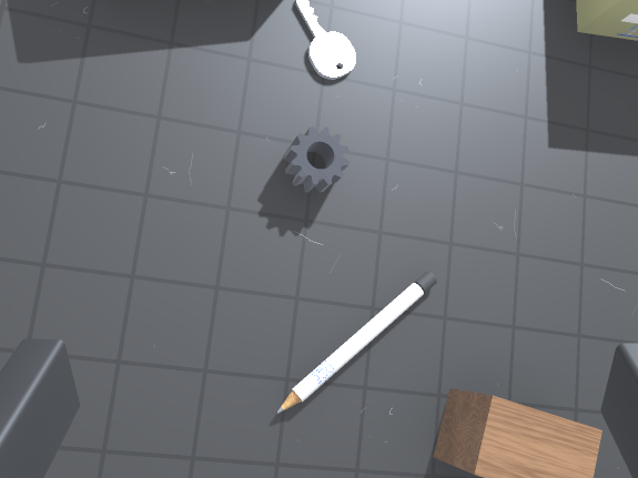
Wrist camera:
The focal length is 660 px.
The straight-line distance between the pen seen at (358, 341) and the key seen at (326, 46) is 0.167 m.
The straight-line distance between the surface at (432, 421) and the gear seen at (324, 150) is 0.159 m.
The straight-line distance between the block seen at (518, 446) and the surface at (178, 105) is 0.245 m.
